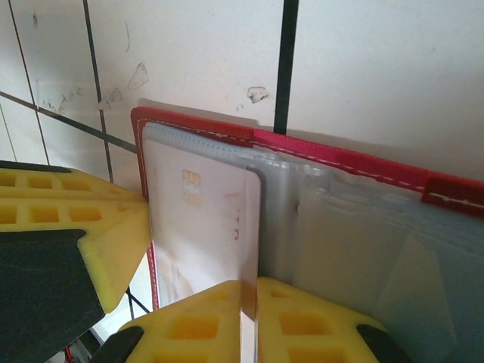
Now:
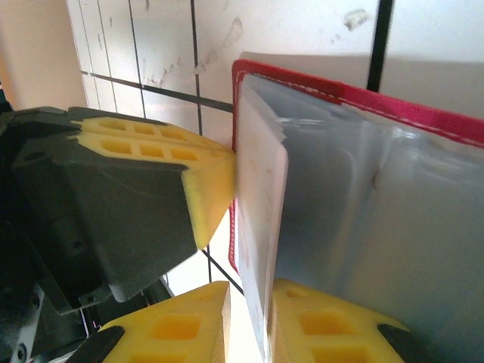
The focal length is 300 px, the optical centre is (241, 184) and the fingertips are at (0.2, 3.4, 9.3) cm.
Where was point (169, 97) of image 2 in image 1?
[71, 127]
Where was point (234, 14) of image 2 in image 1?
[138, 59]
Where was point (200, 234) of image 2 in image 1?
[106, 298]
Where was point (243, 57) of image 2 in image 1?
[144, 104]
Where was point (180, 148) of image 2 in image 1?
[81, 205]
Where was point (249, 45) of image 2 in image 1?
[155, 93]
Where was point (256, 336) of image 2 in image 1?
out of view
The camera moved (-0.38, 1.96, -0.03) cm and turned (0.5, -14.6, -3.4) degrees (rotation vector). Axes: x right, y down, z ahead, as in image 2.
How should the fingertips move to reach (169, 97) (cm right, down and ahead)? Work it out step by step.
Match in image 1: (71, 127)
Lens distortion: small
Without the rotation = (71, 127) rotated by (-0.5, 14.6, 3.4) degrees = (164, 128)
Parallax in y = 128 - 97 = 31 px
Pixels from centre = 128 - 184 = -56 px
Depth = (focal length · move down - pixels from centre · move ahead) / parallax = (300 · 1.96 - (-56) · (-0.03)) / 31 = (588 - 1.68) / 31 = 586.32 / 31 = 18.9 cm
Right of the camera = (x - centre x) · depth / focal length = (169 - 241) · 18.9 / 300 = -4.5 cm
Down from the camera = (y - centre y) · depth / focal length = (97 - 184) · 18.9 / 300 = -5.5 cm
From the fingertips = (right, down, depth) - fingertips = (-4.5, -5.5, 18.9) - (0.2, 3.4, 9.3) = (-4.7, -8.9, 9.6) cm
Between the fingers? no
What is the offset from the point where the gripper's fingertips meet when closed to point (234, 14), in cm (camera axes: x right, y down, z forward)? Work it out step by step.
Match in image 1: (138, 59)
Lens distortion: small
Without the rotation = (138, 59) rotated by (-0.5, 14.6, 3.4) degrees = (225, 65)
Parallax in y = 65 - 14 = 51 px
Pixels from centre = 65 - 184 = -119 px
Depth = (focal length · move down - pixels from centre · move ahead) / parallax = (300 · 1.96 - (-119) · (-0.03)) / 51 = (588 - 3.57) / 51 = 584.43 / 51 = 11.5 cm
Right of the camera = (x - centre x) · depth / focal length = (234 - 241) · 11.5 / 300 = -0.3 cm
Down from the camera = (y - centre y) · depth / focal length = (14 - 184) · 11.5 / 300 = -6.5 cm
From the fingertips = (right, down, depth) - fingertips = (-0.3, -6.5, 11.5) - (0.2, 3.4, 9.3) = (-0.5, -9.9, 2.2) cm
Between the fingers? no
